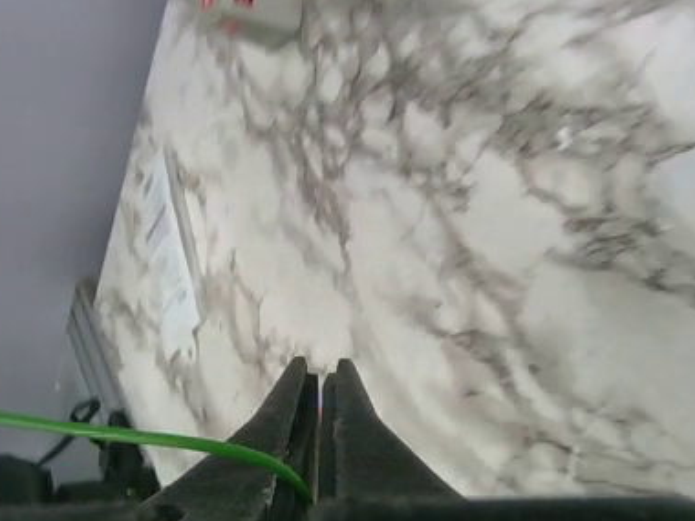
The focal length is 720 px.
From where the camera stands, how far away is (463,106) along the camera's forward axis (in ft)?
1.059

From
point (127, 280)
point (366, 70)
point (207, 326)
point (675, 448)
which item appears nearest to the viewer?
point (675, 448)

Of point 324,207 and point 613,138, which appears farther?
point 324,207

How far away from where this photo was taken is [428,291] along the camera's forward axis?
33.4cm

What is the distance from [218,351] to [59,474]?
0.784ft

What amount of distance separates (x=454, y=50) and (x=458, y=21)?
13mm

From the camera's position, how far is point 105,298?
28.63 inches

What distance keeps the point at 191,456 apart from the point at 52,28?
15.94 inches

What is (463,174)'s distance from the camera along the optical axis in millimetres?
321

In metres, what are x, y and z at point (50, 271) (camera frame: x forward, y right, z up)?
(0.785, -0.324, -0.012)

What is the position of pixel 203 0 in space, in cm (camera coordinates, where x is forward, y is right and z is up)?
(42.9, -8.5, 15.4)

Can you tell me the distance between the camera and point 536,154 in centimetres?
28.7

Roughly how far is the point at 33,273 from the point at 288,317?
0.458m

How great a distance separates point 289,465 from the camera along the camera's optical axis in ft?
0.291

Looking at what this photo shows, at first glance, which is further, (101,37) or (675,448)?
(101,37)

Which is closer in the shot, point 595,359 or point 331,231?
point 595,359

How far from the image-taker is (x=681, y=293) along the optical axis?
23.3 cm

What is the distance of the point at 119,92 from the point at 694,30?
59.3cm

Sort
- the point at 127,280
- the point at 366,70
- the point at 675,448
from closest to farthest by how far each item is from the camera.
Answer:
the point at 675,448 → the point at 366,70 → the point at 127,280

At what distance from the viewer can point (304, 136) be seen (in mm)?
433

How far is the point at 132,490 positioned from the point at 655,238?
49.8 cm

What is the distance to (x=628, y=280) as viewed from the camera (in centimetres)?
25.0

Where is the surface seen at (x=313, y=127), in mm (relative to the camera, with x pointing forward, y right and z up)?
(426, -20, 78)
